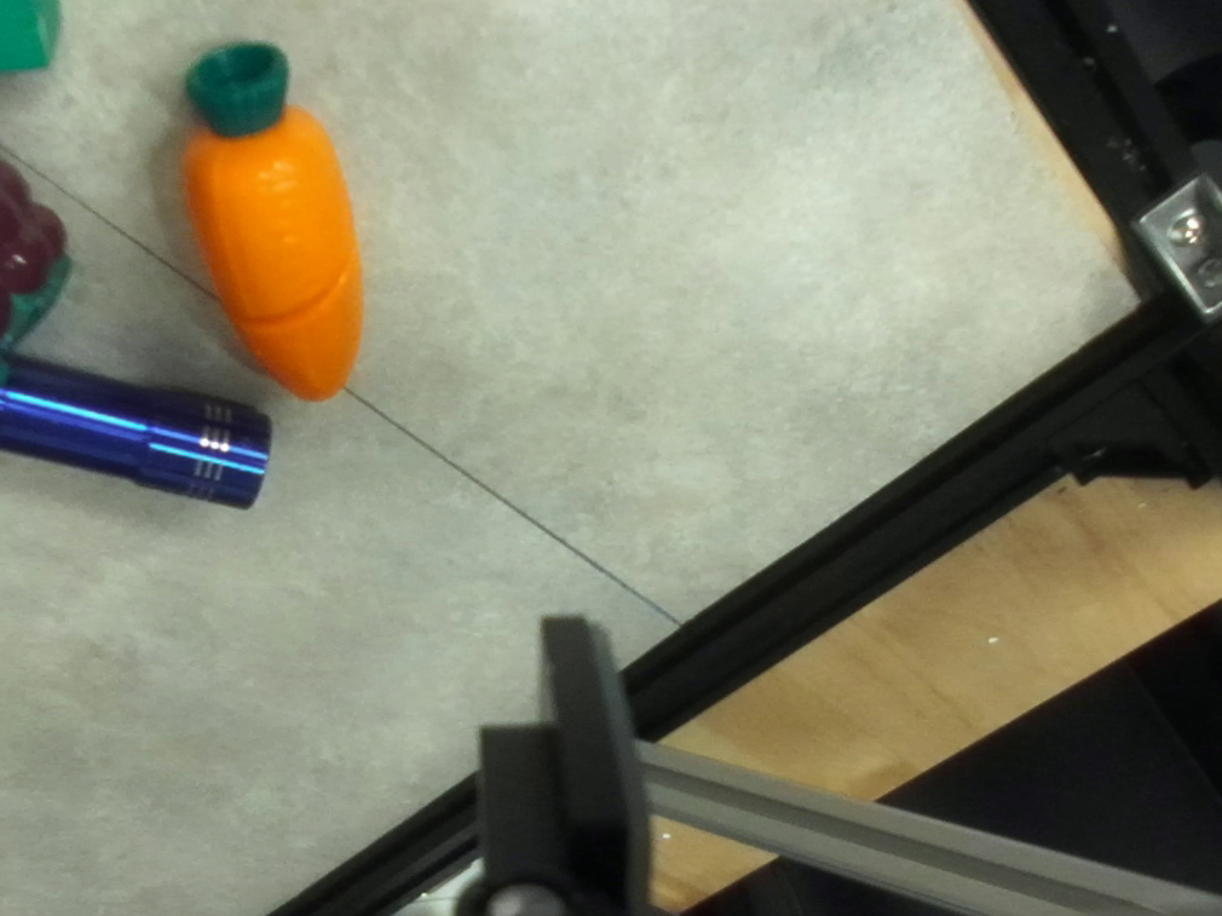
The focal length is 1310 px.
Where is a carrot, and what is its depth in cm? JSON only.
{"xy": [278, 240], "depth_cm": 27.1}
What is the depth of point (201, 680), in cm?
41.1
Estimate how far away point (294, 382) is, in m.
0.31
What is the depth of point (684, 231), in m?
0.32
